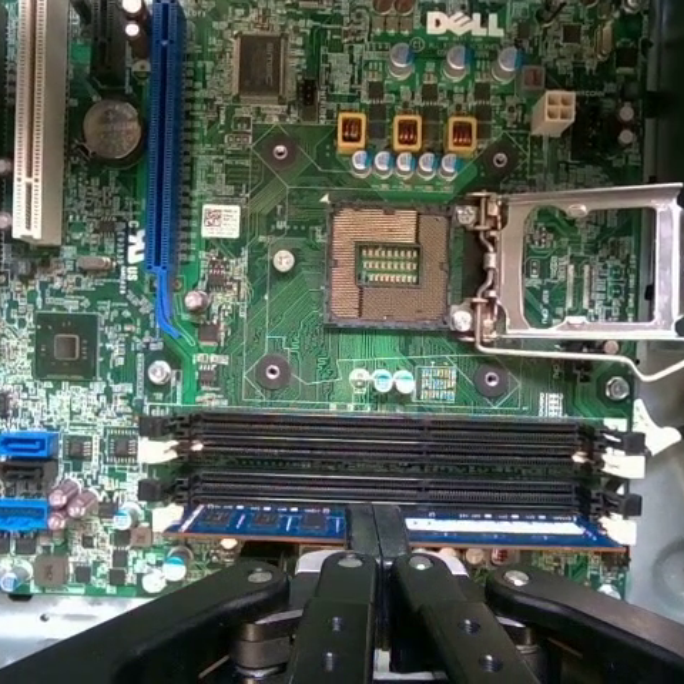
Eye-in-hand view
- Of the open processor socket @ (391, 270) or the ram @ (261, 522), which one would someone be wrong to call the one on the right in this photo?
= the ram
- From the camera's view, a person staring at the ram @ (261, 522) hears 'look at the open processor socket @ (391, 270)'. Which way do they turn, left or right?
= right
